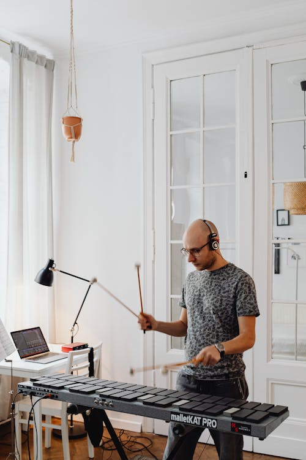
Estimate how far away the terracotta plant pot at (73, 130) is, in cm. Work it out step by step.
Endpoints: (72, 116), (72, 141)
Actual span ~ 16.6 cm
Span in the image = 141 - 116 = 25 px
Focal length ~ 520 px
Distance from the camera = focal length * actual span / span in the image = 520 * 16.6 / 25 = 345.3 cm
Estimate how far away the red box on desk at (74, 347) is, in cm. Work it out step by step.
Endpoints: (61, 350), (87, 343)
Actual span ~ 19.5 cm
Span in the image = sqrt((87 - 61)**2 + (350 - 343)**2) = 27 px
Distance from the camera = focal length * actual span / span in the image = 520 * 19.5 / 27 = 375.6 cm
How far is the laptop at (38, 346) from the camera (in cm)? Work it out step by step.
Endpoints: (18, 354), (67, 354)
Actual span ~ 33.9 cm
Span in the image = 67 - 18 = 49 px
Distance from the camera = focal length * actual span / span in the image = 520 * 33.9 / 49 = 359.8 cm
